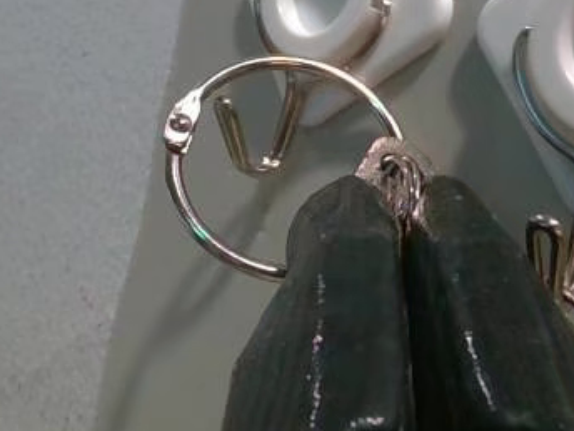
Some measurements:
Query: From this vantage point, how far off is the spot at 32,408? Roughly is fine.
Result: 225mm.
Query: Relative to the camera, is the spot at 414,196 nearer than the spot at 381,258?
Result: No.
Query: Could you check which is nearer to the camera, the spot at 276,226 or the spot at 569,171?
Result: The spot at 569,171.
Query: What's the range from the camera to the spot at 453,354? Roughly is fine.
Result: 64mm.
